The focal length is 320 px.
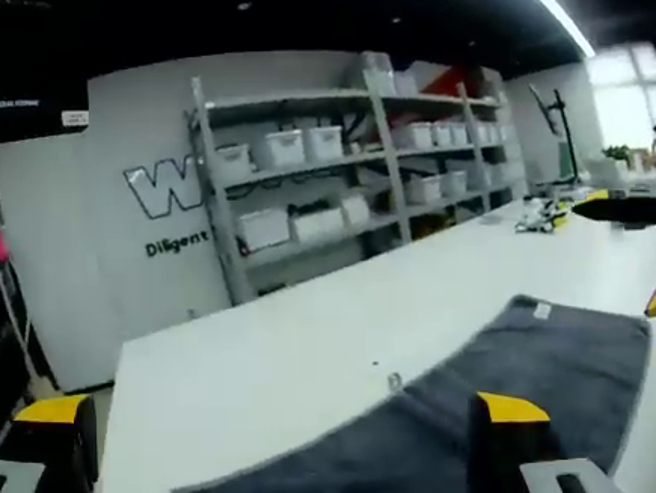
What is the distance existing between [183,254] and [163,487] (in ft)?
7.707

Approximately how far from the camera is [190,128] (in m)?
2.362

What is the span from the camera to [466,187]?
3.748 meters

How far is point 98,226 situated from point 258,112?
1.548 metres

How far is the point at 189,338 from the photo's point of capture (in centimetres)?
78.0

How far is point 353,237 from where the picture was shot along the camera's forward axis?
3.254 metres

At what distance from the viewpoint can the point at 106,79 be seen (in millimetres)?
1938

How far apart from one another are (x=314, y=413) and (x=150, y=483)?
0.254 metres

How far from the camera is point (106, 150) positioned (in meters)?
1.993

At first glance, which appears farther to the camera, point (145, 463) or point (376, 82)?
point (376, 82)

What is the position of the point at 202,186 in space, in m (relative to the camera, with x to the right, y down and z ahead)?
(-1.016, -0.508, 2.460)

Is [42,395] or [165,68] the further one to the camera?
[165,68]

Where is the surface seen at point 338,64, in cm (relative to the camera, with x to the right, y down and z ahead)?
(18.9, -207.6, 323.9)

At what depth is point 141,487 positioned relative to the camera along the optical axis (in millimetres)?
270

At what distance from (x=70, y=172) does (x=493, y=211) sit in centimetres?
282.8

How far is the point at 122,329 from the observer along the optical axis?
206.8cm

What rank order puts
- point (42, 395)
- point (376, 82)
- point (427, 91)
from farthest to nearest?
point (427, 91)
point (376, 82)
point (42, 395)

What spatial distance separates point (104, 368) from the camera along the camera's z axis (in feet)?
6.161

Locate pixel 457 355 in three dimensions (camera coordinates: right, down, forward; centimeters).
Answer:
(21.6, 17.1, 47.0)

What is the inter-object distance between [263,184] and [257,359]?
7.624ft

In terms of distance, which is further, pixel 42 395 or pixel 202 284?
pixel 202 284

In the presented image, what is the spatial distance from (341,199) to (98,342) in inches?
93.79

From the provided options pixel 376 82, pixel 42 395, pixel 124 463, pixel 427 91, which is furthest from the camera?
pixel 427 91
